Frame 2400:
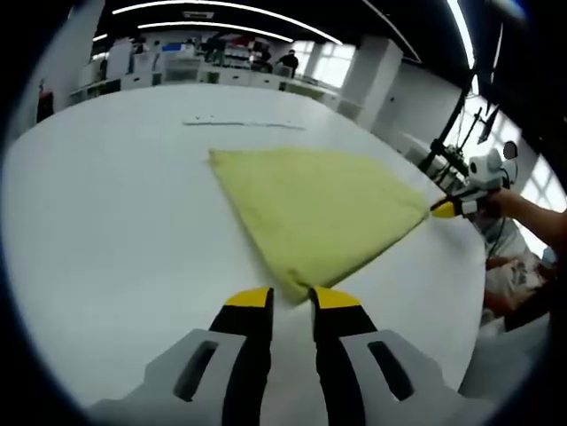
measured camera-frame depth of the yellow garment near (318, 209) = 21 centimetres
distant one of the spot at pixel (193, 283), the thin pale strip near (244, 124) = The thin pale strip near (244, 124)
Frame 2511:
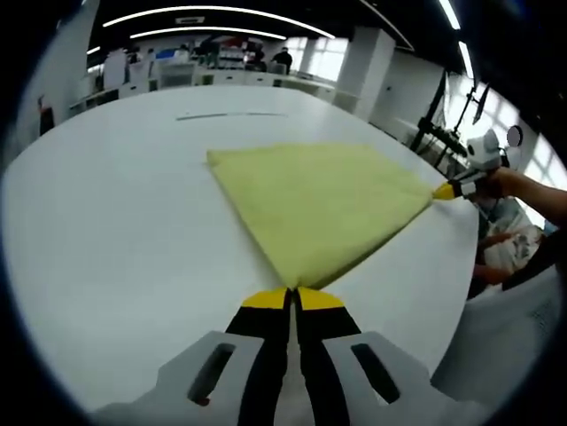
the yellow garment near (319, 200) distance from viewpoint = 21 centimetres
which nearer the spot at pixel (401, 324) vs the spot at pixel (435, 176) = The spot at pixel (401, 324)
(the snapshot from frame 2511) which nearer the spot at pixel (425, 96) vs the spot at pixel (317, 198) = The spot at pixel (317, 198)
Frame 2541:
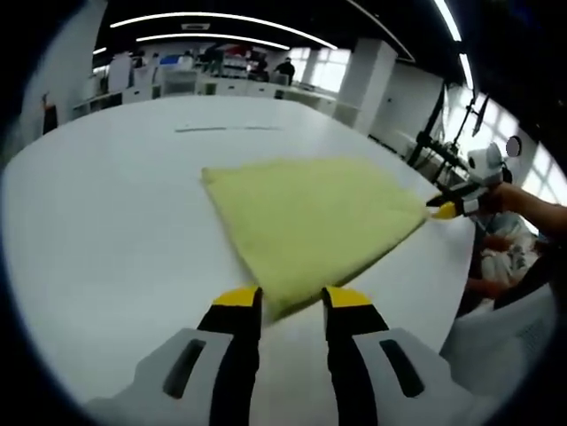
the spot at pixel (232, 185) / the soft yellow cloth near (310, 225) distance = 11 centimetres
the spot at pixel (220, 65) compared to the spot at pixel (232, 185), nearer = The spot at pixel (232, 185)
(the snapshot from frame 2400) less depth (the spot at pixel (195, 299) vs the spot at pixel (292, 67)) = The spot at pixel (195, 299)
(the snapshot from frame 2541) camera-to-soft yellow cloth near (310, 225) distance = 21 centimetres
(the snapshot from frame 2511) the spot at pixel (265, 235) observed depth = 15 centimetres
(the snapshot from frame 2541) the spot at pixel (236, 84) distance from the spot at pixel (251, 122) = 204 centimetres
